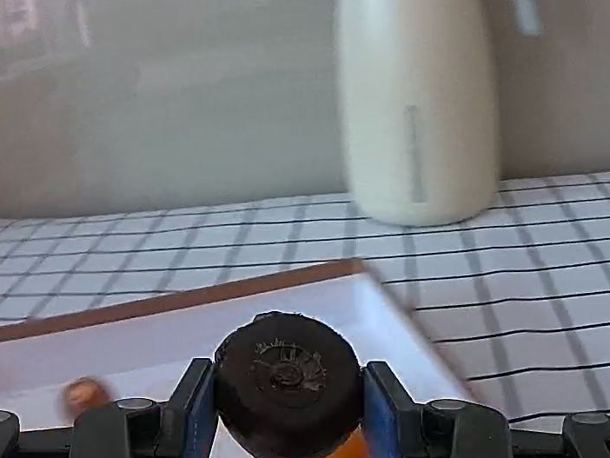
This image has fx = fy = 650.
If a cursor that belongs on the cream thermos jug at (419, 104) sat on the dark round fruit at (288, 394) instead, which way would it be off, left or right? left
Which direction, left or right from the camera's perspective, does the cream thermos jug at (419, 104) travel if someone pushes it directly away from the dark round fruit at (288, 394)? right
